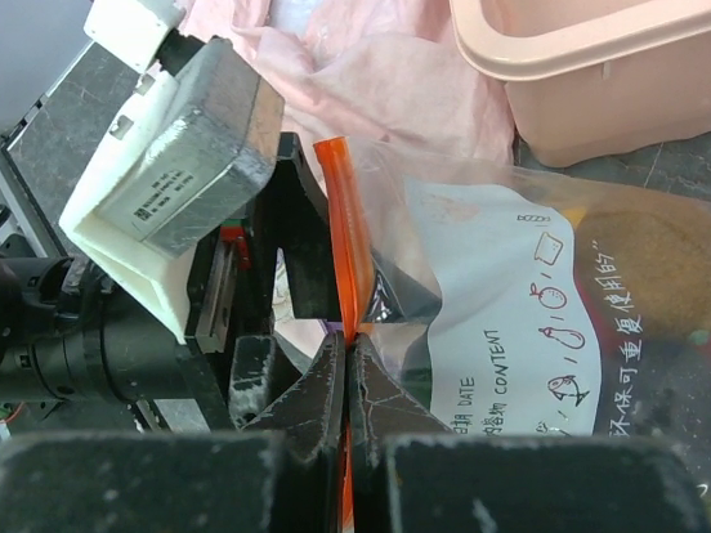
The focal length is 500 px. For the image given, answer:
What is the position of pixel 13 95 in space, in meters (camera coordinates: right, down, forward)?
(-0.425, -0.212, 0.624)

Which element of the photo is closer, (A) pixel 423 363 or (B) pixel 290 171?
(A) pixel 423 363

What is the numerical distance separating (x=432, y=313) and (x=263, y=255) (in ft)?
0.22

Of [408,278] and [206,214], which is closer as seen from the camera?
[206,214]

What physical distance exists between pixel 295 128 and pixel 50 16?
0.44 metres

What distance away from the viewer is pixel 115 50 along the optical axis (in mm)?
136

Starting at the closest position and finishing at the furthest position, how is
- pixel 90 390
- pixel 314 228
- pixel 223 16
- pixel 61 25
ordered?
pixel 90 390, pixel 314 228, pixel 223 16, pixel 61 25

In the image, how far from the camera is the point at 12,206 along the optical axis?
0.54 m

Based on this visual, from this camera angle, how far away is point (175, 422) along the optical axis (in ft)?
1.25

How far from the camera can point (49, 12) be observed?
1.936 ft

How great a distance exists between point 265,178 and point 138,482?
0.298ft

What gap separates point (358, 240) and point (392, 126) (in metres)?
0.19

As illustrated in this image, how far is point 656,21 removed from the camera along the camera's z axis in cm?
17.6

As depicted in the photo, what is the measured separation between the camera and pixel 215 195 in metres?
0.12

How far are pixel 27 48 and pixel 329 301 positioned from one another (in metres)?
0.59

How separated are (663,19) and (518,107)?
0.277 ft

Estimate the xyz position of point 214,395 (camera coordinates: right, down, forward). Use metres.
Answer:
(-0.046, 0.043, 0.164)

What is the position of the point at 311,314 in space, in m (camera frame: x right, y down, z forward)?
(-0.023, 0.025, 0.254)

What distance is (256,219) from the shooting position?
176 mm

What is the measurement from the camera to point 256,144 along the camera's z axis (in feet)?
0.38

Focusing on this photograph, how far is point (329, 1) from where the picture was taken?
42.7 cm

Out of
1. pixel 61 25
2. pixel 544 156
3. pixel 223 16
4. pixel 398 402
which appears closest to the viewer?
pixel 398 402

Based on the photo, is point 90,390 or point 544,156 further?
point 544,156
